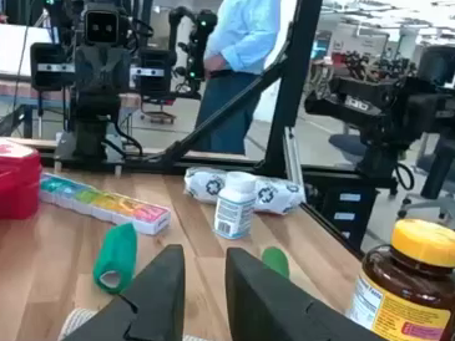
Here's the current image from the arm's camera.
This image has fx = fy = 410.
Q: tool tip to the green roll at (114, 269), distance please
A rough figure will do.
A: 0.32 meters
